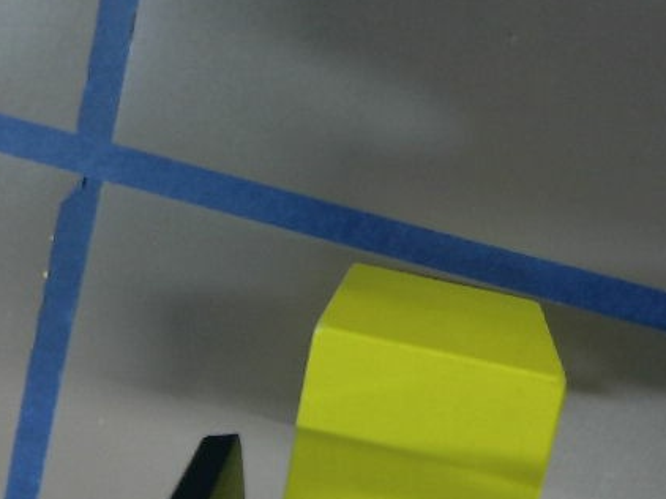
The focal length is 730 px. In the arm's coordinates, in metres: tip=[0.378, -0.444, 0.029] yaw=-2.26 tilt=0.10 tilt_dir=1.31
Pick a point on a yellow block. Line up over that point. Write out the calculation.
Yellow block: at (423, 427)
Going straight down, the gripper lands at: (460, 446)
Offset right in the picture: about -0.007 m
Offset up in the picture: about 0.015 m
Picture right, in the arm's axes = (cos(yaw), sin(yaw)) = (cos(-2.26), sin(-2.26)) = (-0.636, -0.772)
Picture up, in the arm's axes = (-sin(yaw), cos(yaw)) = (0.772, -0.636)
Move = offset right * picture right + offset up * picture up = -0.007 * (-0.636, -0.772) + 0.015 * (0.772, -0.636) = (0.016, -0.004) m
Goal = tip + move = (0.378, -0.444) + (0.016, -0.004) = (0.394, -0.448) m
Length of the move = sqrt(0.016^2 + (-0.004)^2) = 0.016 m
Lined up before the move (within 0.02 m)? 0.016 < 0.02, so yes
